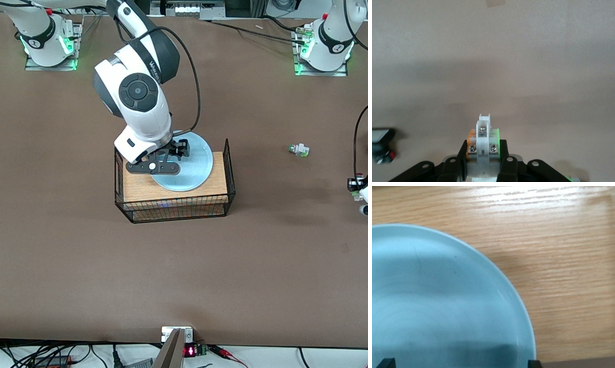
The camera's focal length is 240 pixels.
tool tip to the plate at 403,329, distance please
Answer in a sentence.

The separation between the fingertips and the plate at 403,329 measures 5.5 cm.

